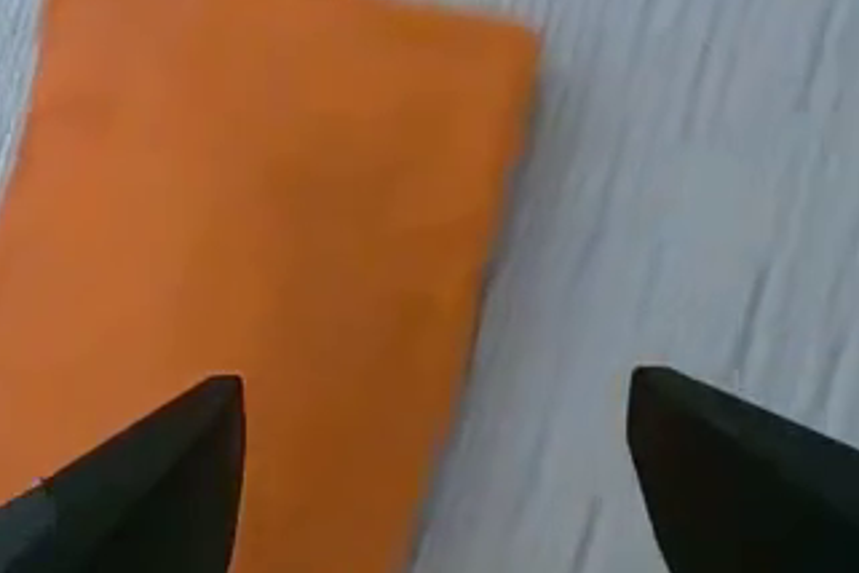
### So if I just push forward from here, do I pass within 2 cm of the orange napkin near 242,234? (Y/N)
N

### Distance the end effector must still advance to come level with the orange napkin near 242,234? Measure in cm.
8.6 cm

